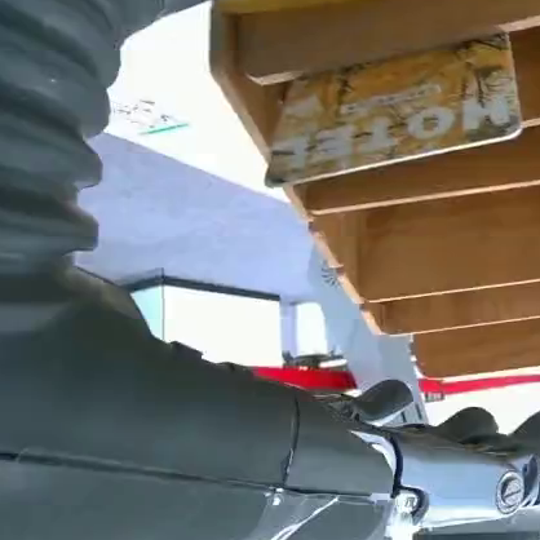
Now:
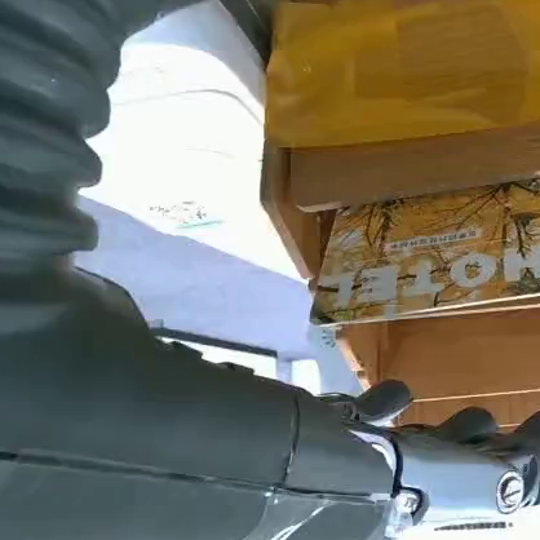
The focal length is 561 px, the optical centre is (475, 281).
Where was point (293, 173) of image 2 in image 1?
[243, 42]
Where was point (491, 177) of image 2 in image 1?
[451, 34]
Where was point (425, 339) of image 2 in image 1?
[405, 236]
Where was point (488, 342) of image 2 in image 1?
[469, 237]
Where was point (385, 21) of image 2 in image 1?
out of view
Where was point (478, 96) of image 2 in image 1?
out of view
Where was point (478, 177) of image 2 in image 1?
[437, 34]
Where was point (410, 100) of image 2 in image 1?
out of view
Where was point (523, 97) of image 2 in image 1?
out of view
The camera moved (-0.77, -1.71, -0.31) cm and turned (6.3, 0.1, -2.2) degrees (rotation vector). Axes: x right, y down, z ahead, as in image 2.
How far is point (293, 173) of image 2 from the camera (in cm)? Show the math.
Same point in image 1: (243, 42)
Lens distortion: small
With the camera's turn undone = (243, 42) rotated by (-6.3, -0.1, 2.2) degrees = (259, 103)
Disparity in y = 103 - 173 = -70 px
Pixels from centre = 103 - 281 = -178 px
Depth = (focal length · move down - pixels from centre · move ahead) / disparity = (561 · (-1.71) - (-178) · (-0.31)) / (-70) = (-959.31 - 55.18) / (-70) = -1014.49 / (-70) = 14.5 cm
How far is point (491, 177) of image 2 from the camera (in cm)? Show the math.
Same point in image 1: (451, 34)
Lens distortion: small
With the camera's turn undone = (451, 34) rotated by (-6.3, -0.1, 2.2) degrees = (459, 104)
Disparity in y = 104 - 177 = -73 px
Pixels from centre = 104 - 281 = -177 px
Depth = (focal length · move down - pixels from centre · move ahead) / disparity = (561 · (-1.71) - (-177) · (-0.31)) / (-73) = (-959.31 - 54.87) / (-73) = -1014.18 / (-73) = 13.9 cm
